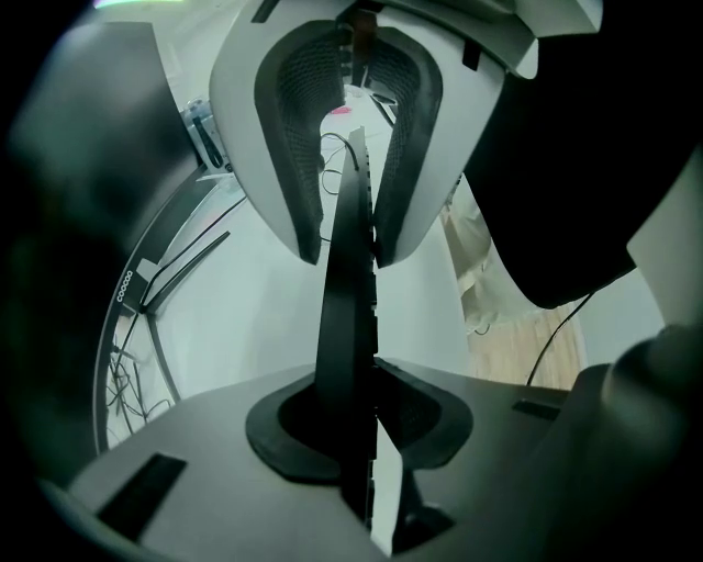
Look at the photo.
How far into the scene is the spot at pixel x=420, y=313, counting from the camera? 18.5 centimetres
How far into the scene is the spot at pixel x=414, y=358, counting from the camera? 16.1 centimetres
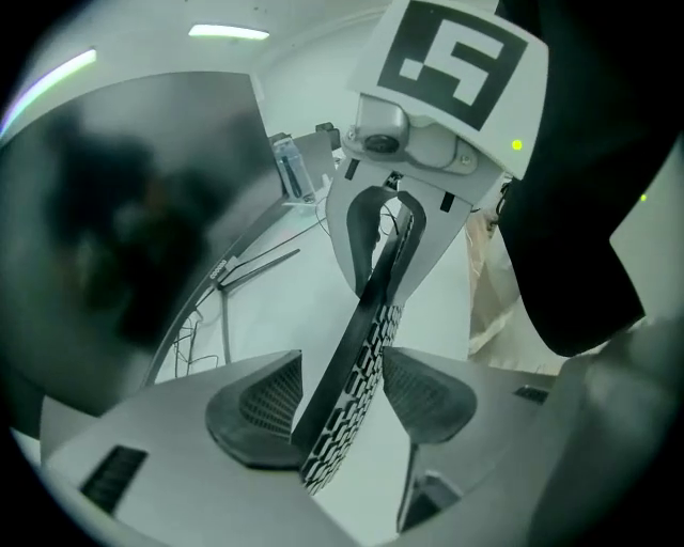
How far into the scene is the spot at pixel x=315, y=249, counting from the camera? 40.6 centimetres
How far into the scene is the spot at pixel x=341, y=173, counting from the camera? 11.9 centimetres
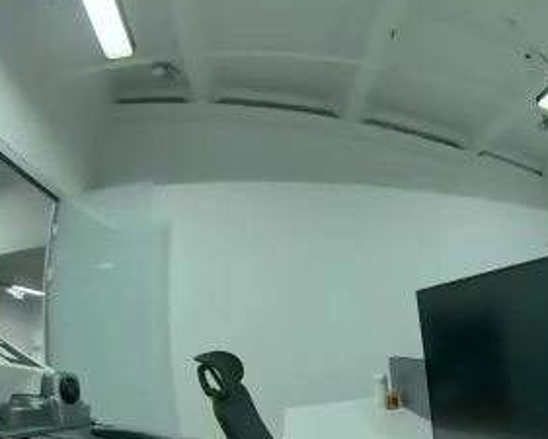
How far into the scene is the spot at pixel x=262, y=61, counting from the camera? 306.6 centimetres
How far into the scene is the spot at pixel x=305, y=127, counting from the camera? 321.1 centimetres
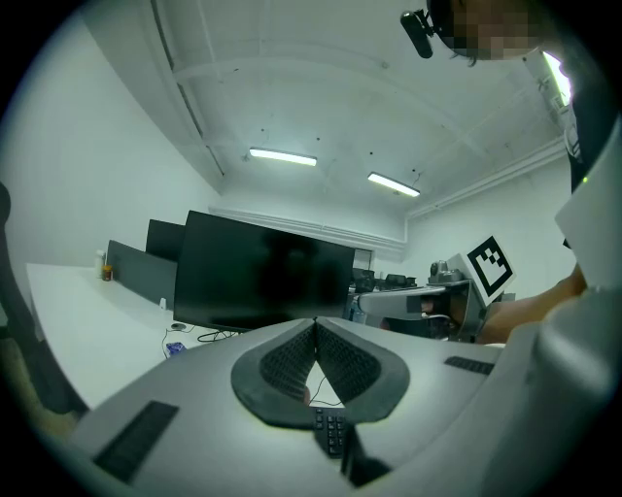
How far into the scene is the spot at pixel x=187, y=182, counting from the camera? 216.6 centimetres
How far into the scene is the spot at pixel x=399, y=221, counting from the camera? 396.0 centimetres
